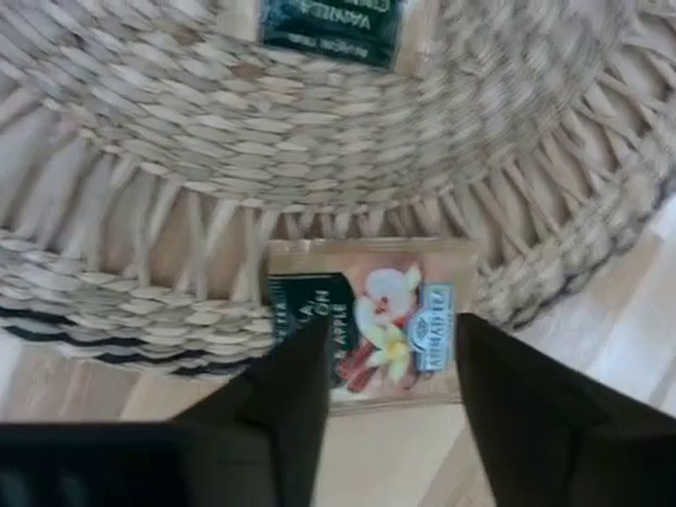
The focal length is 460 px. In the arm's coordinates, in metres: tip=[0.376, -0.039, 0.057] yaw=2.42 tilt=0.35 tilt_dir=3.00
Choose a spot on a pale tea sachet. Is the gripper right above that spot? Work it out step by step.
Pale tea sachet: pixel (371, 302)
Spot straight below the gripper: (335, 287)
Gap right in the picture ≈ 0.014 m
Gap up in the picture ≈ -0.007 m
Picture right, in the arm's axes = (cos(yaw), sin(yaw)) = (cos(2.42), sin(2.42)) = (-0.751, 0.661)
Picture up, in the arm's axes = (-sin(yaw), cos(yaw)) = (-0.661, -0.751)
Move = gap right × picture right + gap up × picture up = 0.014 × (-0.751, 0.661) + (-0.007) × (-0.661, -0.751) = (-0.006, 0.015) m
Goal = tip + move = (0.376, -0.039) + (-0.006, 0.015) = (0.370, -0.024) m
Distance to move = √((-0.006)² + 0.015²) = 0.016 m
Lined up (within 0.02 m)? 0.016 < 0.02, so yes
